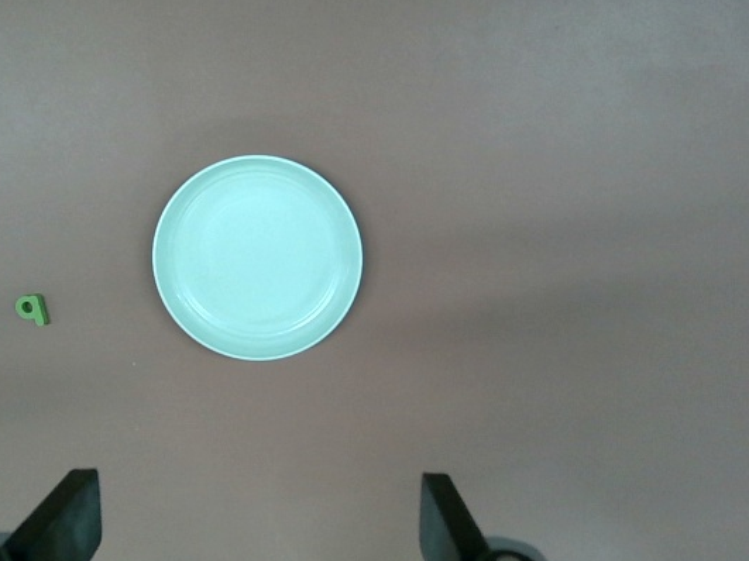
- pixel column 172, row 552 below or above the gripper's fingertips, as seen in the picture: Below
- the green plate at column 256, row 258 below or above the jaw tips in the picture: Above
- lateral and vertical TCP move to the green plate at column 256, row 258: Left 3 cm, then up 4 cm
